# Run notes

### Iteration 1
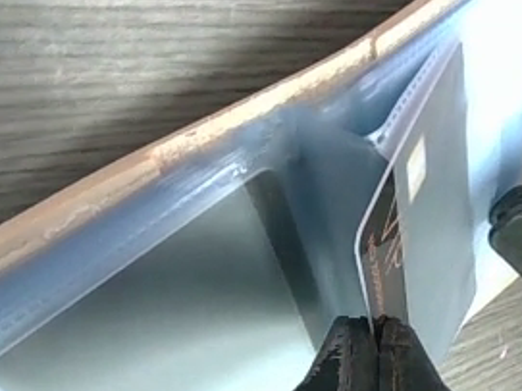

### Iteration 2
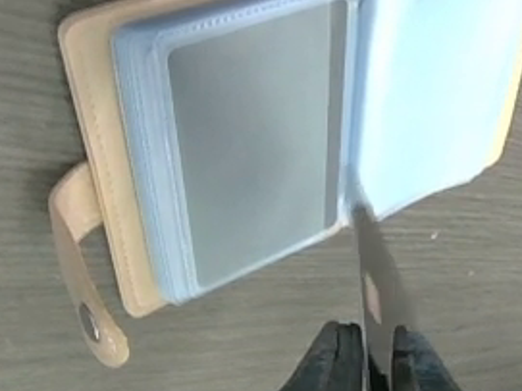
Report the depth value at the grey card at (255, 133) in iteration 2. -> 218mm or so.
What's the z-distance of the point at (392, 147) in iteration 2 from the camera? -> Estimated at 254mm.
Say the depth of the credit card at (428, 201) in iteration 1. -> Close to 155mm.
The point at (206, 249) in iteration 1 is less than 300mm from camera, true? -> yes
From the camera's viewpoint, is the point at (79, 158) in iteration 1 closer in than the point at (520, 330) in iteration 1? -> yes
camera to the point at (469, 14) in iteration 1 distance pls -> 153mm.
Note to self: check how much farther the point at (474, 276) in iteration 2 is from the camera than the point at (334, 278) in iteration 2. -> It's 59mm farther away.
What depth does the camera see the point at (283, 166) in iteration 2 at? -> It's roughly 232mm from the lens.
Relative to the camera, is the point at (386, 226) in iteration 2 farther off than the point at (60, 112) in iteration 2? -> yes
